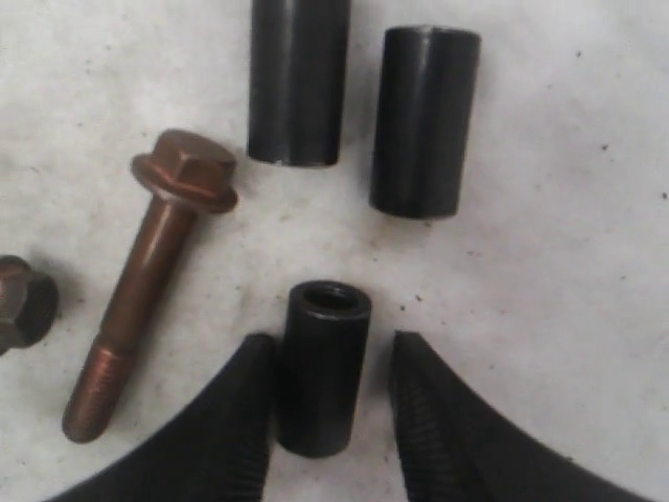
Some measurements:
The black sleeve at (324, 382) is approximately 0.017m in width.
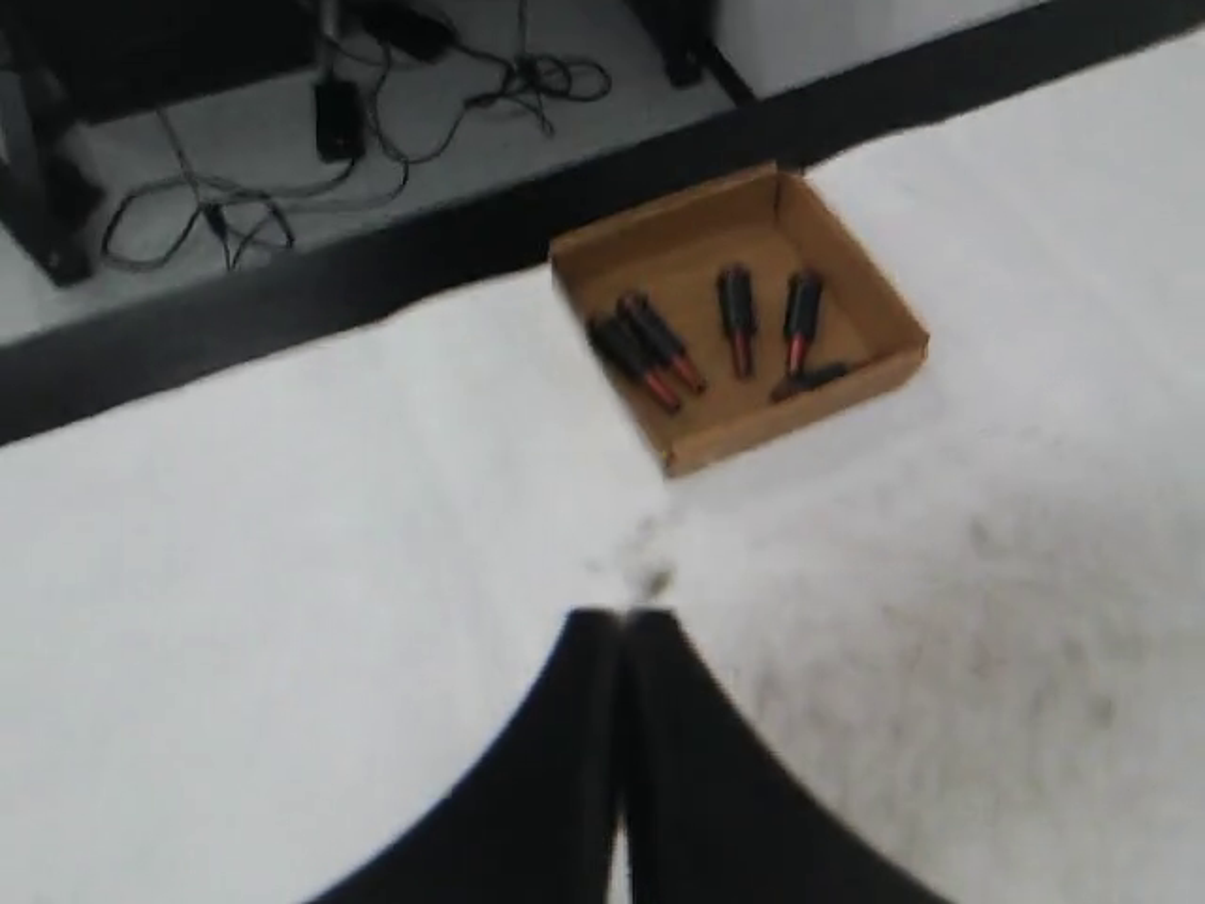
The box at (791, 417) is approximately 0.169m in width.
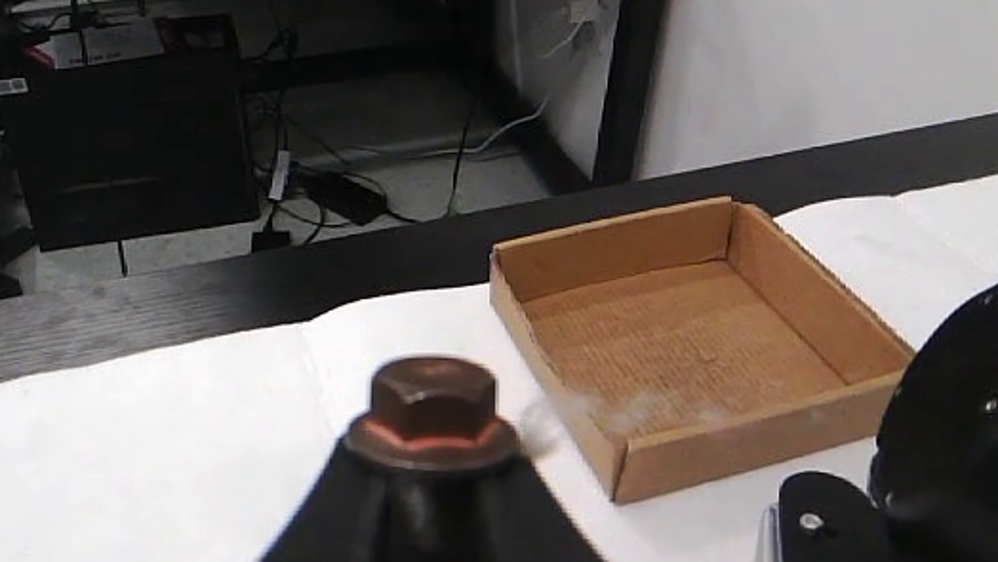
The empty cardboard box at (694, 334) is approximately 0.171m in width.
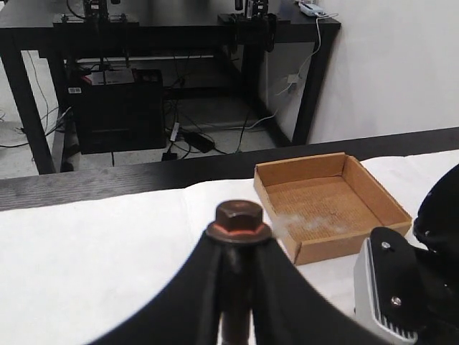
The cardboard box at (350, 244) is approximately 0.170m in width.
